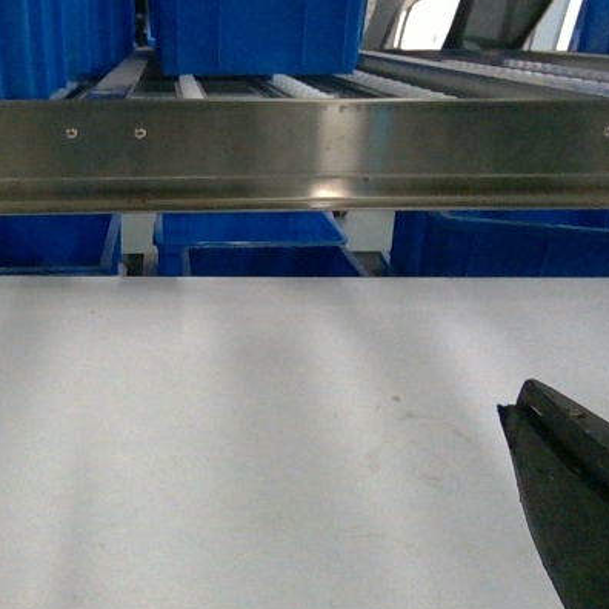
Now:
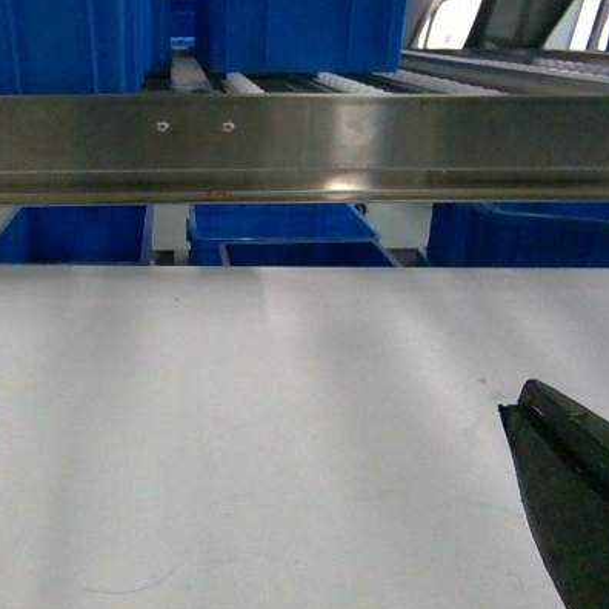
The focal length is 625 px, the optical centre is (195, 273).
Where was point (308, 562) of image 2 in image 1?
[176, 596]
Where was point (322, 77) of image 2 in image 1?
[275, 79]
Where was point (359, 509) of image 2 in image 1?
[240, 539]
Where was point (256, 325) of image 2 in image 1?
[170, 338]
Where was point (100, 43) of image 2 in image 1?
[3, 47]
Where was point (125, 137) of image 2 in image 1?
[33, 144]
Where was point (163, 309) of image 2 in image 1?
[78, 322]
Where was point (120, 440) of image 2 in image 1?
[5, 462]
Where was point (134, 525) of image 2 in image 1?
[0, 555]
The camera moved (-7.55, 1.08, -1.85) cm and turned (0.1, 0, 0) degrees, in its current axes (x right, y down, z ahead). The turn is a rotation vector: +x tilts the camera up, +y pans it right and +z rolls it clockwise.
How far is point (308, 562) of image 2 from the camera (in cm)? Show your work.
Same point in image 1: (176, 596)
Lens distortion: small
Corrected for the turn = (176, 596) rotated by (-0.1, 0, 0) degrees = (176, 597)
Shift in x = 176 − 308 = -132 px
Pixels from centre = 176 − 195 = -19 px
Depth = (focal length × move right − pixels from centre × move ahead) ÷ shift = (625 × (-7.55) − (-19) × (-1.85)) ÷ (-132) = (-4718.75 − 35.15) ÷ (-132) = -4753.9 ÷ (-132) = 36.0 cm
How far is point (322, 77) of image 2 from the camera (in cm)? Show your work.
Same point in image 1: (275, 79)
Lens distortion: small
Corrected for the turn = (275, 79) rotated by (-0.1, 0, 0) degrees = (275, 80)
Shift in x = 275 − 322 = -47 px
Pixels from centre = 275 − 195 = 80 px
Depth = (focal length × move right − pixels from centre × move ahead) ÷ shift = (625 × (-7.55) − 80 × (-1.85)) ÷ (-47) = (-4718.75 − (-148)) ÷ (-47) = -4570.75 ÷ (-47) = 97.2 cm
